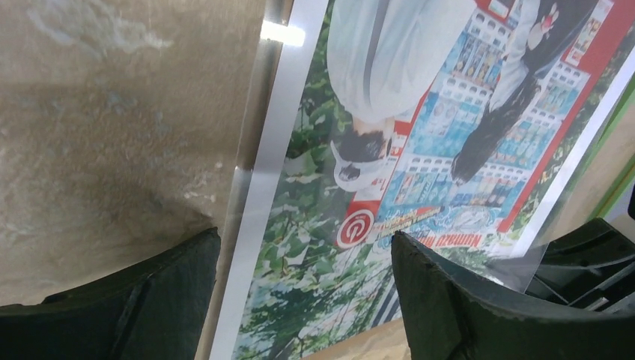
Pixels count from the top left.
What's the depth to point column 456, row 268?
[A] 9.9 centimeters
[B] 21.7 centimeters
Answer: [A]
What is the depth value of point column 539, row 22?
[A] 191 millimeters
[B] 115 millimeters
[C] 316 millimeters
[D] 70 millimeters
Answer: [A]
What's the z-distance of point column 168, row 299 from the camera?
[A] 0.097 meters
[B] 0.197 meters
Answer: [A]
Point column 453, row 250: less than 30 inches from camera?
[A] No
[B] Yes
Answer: [B]
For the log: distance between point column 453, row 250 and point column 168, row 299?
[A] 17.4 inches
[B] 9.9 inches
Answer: [B]
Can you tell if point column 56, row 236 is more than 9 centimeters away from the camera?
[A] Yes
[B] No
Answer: [A]
